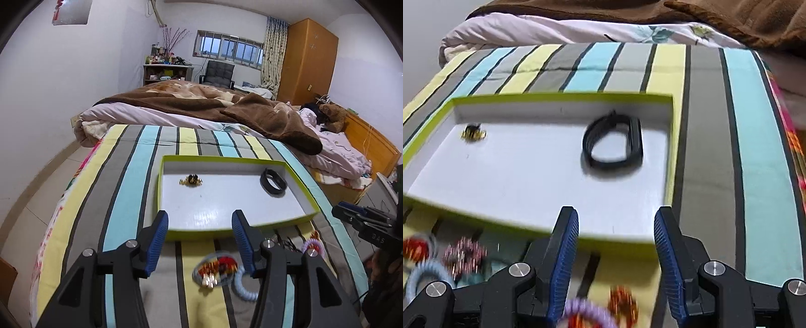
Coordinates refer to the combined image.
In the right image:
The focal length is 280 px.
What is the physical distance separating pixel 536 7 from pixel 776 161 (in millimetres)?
729

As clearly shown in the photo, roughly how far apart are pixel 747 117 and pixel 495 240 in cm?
26.8

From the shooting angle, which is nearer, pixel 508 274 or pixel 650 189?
pixel 508 274

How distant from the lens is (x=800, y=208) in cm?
18.2

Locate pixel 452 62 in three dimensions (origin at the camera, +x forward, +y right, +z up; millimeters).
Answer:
(490, -312, 201)

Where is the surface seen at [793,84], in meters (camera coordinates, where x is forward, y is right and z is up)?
(0.436, 0.362, 0.147)

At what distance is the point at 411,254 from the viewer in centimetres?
19.6

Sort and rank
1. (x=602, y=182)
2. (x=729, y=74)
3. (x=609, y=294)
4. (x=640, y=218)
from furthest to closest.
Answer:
(x=729, y=74) > (x=602, y=182) > (x=640, y=218) > (x=609, y=294)

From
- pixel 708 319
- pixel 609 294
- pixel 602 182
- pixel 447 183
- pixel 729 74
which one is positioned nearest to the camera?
pixel 708 319

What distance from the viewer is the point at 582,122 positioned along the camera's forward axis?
297 mm

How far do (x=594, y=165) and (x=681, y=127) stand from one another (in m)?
0.10

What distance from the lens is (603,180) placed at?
243 mm

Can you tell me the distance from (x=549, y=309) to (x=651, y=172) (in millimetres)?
184

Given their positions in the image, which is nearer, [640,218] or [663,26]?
[640,218]

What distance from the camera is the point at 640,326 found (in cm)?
15.7

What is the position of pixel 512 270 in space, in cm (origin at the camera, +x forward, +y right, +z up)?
(7.7, -2.7, -3.2)

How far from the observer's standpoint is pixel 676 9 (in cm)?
57.3

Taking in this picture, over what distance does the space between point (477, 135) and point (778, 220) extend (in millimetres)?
310

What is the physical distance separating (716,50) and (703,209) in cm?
28.3

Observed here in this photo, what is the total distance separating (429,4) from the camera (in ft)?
3.55

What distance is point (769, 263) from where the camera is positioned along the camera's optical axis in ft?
0.54

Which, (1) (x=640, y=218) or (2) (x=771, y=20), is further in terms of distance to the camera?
(2) (x=771, y=20)

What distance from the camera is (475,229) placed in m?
0.23
